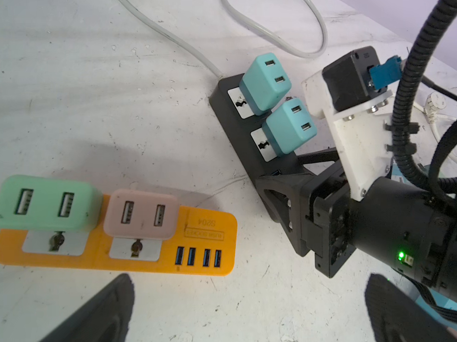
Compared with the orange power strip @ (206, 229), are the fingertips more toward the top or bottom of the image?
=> bottom
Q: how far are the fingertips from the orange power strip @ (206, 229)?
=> around 11.2 centimeters
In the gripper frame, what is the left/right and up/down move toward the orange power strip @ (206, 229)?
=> left: 3.8 centimeters, down: 5.4 centimeters
